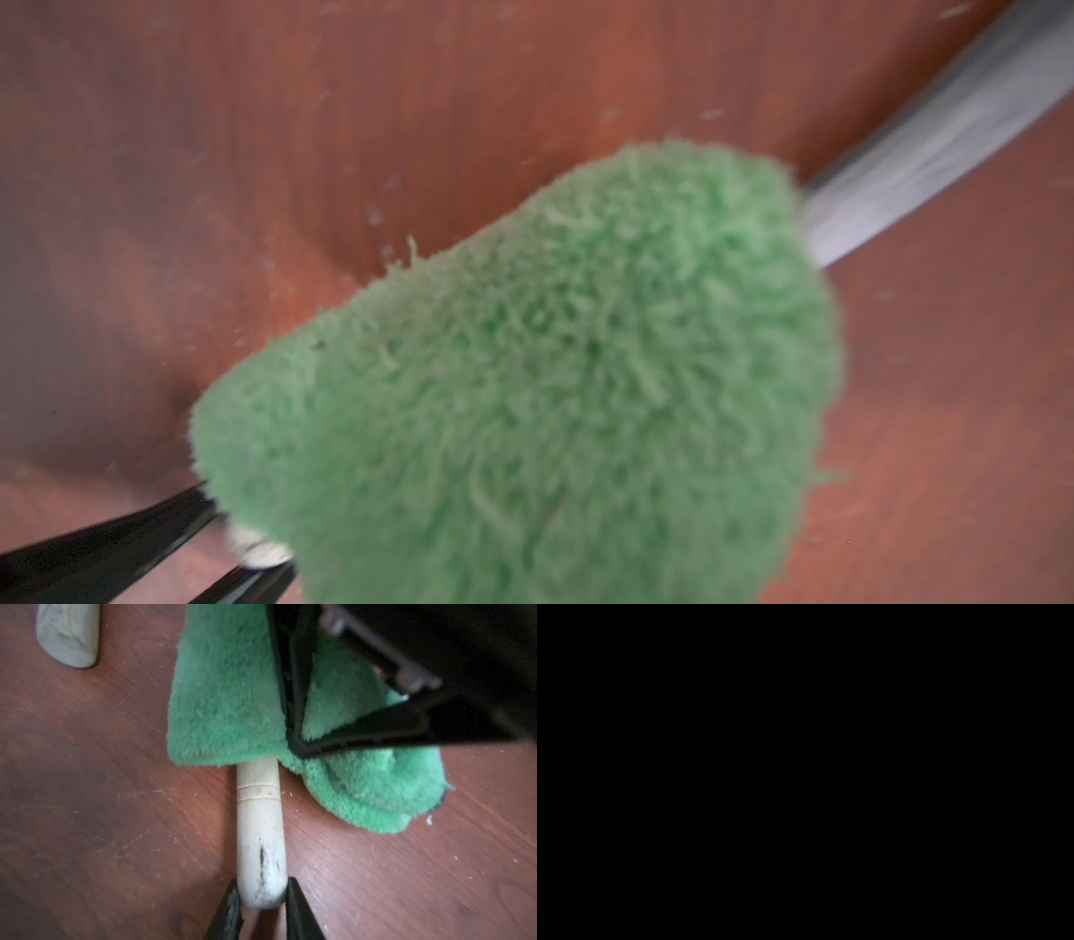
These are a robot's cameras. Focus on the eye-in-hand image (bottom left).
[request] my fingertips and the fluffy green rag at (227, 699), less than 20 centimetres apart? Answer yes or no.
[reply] Yes
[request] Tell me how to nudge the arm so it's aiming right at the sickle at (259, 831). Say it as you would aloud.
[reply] Left: zero centimetres, up: three centimetres
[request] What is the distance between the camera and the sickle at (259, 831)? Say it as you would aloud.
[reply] Nine centimetres
